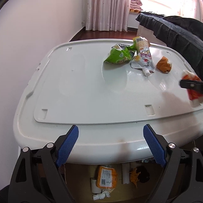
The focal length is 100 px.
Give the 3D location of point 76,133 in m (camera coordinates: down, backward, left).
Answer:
(0.040, -0.111, 0.031)

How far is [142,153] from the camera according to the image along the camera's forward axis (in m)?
0.135

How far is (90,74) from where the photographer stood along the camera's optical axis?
24.4 cm

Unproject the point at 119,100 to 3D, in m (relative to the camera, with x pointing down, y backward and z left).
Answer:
(-0.002, -0.196, -0.037)

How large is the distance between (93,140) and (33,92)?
0.686 ft

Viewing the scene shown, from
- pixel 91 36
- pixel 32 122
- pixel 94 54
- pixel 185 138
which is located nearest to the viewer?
pixel 185 138

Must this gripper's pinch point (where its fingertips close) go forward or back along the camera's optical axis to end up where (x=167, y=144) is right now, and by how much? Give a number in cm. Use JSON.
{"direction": "back", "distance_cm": 6.5}

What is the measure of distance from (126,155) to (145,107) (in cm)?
10.3

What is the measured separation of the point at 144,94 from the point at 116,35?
165.8 centimetres

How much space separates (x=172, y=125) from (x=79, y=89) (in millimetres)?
221

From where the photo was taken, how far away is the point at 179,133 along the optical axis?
142mm

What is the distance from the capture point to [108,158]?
13.5 cm

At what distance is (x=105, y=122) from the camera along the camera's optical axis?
17.0 cm

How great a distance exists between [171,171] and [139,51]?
0.307m

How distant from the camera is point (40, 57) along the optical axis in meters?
0.586

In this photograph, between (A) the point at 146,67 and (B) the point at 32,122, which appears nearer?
(B) the point at 32,122

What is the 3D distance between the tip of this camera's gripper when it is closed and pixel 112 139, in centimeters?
3.7

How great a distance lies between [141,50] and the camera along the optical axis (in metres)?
0.252

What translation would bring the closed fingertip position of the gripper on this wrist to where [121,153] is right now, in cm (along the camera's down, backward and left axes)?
(5.0, -0.6, -1.7)

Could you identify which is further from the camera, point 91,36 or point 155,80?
point 91,36

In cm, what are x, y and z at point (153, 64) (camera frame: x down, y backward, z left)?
(-12.9, -27.6, -17.8)

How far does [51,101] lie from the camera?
20.0cm

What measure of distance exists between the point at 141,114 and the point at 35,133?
0.728ft

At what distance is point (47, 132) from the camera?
6.31 inches

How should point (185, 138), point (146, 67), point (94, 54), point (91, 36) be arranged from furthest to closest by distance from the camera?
point (91, 36)
point (94, 54)
point (146, 67)
point (185, 138)

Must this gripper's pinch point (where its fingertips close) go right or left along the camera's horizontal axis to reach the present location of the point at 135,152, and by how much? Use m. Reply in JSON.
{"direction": "right", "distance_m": 0.041}

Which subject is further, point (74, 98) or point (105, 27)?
point (105, 27)
